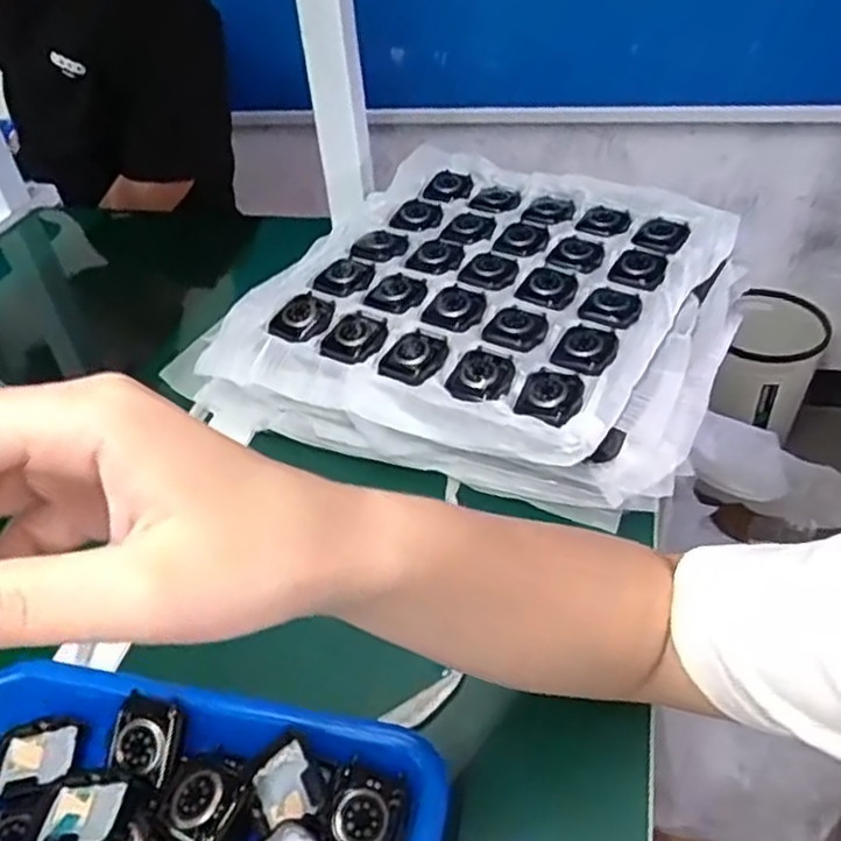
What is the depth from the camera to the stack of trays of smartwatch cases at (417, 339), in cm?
57.1
